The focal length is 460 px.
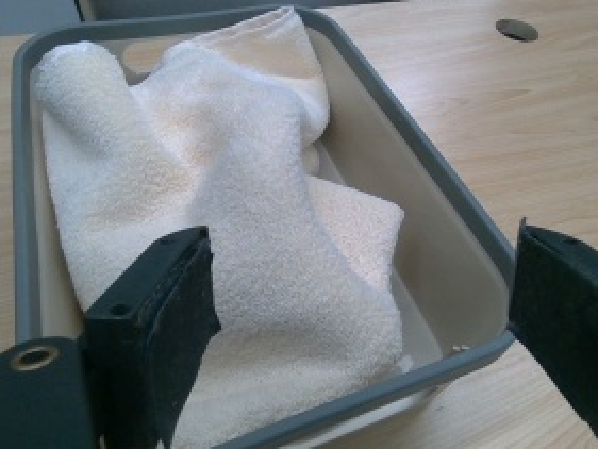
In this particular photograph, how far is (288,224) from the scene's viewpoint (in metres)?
0.18

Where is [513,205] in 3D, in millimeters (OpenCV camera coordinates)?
(161, -14, 339)

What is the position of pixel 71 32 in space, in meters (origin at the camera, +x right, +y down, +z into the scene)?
(-0.138, -0.116, 0.285)

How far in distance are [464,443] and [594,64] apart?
437 mm

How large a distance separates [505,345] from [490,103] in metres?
0.31

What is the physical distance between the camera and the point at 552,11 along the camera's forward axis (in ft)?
1.80

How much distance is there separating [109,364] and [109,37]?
281 mm

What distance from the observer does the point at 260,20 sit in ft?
1.02

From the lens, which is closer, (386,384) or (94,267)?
(386,384)

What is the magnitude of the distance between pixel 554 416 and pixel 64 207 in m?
0.27

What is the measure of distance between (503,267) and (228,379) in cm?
12.8

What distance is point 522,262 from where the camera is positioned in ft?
0.31

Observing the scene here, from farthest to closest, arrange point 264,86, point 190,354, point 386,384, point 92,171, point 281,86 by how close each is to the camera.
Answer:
point 281,86 > point 264,86 > point 92,171 > point 386,384 > point 190,354

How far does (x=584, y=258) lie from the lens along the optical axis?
8.2 cm

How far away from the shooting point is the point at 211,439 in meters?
0.17

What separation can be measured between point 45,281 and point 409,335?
0.611 feet

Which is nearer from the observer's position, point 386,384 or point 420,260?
point 386,384

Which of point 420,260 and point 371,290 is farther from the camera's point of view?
point 420,260

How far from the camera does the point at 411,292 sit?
0.28 metres

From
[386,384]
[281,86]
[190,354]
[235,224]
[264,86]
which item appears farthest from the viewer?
[281,86]

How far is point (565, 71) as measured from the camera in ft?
1.52

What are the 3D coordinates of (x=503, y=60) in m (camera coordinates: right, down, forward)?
(0.210, -0.169, 0.468)

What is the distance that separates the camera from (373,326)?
0.18 metres
